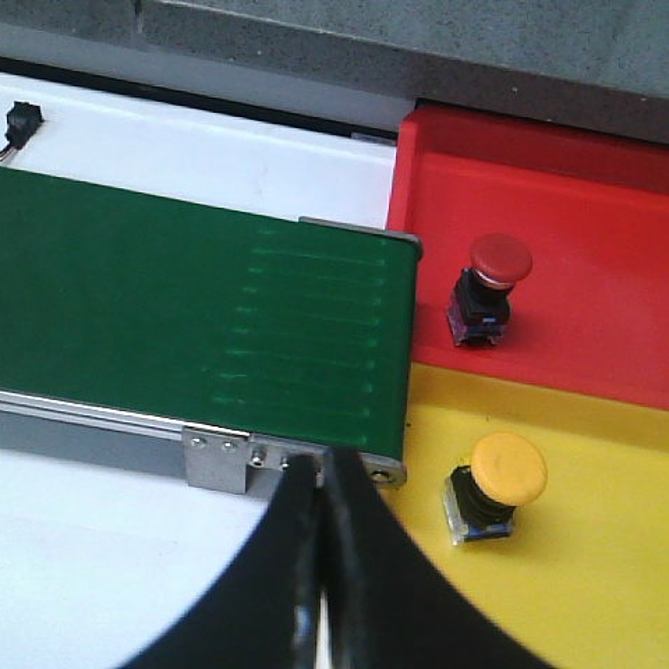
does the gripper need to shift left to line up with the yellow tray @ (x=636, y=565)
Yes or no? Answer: No.
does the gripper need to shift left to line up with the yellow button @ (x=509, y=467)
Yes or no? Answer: No.
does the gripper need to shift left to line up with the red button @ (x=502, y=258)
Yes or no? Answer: No.
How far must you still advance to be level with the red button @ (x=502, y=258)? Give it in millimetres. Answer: 300
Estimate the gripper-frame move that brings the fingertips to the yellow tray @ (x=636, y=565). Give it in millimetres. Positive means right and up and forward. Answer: [173, -195, 218]
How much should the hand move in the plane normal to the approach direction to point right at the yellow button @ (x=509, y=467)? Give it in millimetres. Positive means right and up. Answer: [88, -115]
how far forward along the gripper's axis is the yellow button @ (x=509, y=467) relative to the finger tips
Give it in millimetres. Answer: 191
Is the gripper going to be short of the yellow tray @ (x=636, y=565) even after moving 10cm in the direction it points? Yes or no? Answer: Yes.
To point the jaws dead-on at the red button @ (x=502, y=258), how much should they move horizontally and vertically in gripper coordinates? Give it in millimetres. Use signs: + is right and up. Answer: [104, -40]
